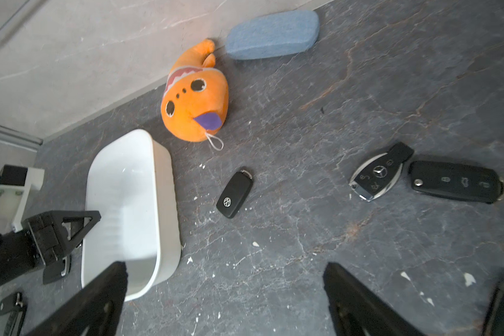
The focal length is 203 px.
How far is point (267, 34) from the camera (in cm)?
32.4
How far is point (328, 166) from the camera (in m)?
0.268
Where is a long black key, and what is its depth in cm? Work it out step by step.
Location: (454, 181)
Edge pixels: (453, 199), (457, 163)
Size in pixels = √((457 - 453)² + (199 - 163)²) = 36 px
Physical size ≈ 3.5 cm
Depth = focal length · physical size / size in pixels = 203 · 3.5 / 36 = 19.7 cm
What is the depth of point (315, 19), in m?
0.301
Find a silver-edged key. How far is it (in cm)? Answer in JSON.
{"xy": [377, 176], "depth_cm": 22.9}
